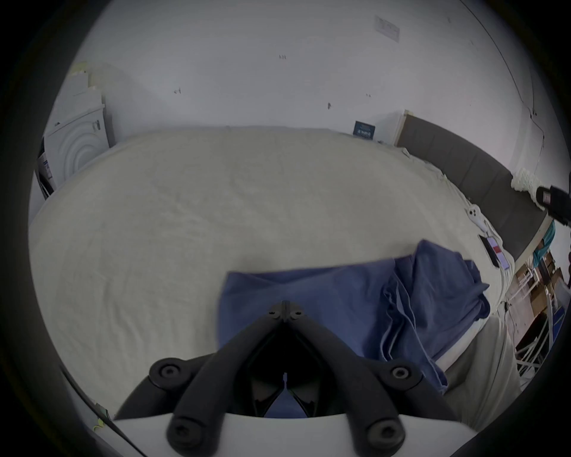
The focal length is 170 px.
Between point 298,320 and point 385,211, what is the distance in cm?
34.3

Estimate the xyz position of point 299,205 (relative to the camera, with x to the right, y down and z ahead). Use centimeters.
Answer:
(2.4, -4.2, 30.4)

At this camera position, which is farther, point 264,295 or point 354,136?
point 354,136

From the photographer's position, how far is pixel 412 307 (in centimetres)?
16.2

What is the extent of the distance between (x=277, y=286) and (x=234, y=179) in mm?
256

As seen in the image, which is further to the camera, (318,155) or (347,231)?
(318,155)

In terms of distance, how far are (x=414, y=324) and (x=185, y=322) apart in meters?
0.26

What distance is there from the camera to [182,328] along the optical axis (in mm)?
133

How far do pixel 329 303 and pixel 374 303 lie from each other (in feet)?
0.20

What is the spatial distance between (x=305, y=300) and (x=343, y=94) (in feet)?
4.03

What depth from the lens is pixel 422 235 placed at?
0.966ft

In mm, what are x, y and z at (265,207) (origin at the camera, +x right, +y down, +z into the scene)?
(-36, -37, 288)

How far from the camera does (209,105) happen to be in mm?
797

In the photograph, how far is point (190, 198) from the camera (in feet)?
0.92

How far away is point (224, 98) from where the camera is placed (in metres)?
0.79

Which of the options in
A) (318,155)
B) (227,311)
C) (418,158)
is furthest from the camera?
(418,158)

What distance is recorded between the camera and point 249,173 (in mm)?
368

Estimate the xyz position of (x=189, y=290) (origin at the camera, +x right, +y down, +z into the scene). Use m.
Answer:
(-0.111, 0.071, 0.166)

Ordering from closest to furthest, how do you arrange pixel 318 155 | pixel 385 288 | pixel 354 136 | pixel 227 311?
pixel 227 311
pixel 385 288
pixel 318 155
pixel 354 136

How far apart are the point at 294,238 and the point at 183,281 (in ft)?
0.53

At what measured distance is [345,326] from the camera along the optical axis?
151 millimetres

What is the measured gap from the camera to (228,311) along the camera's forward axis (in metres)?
0.15

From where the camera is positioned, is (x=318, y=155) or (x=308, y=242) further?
(x=318, y=155)
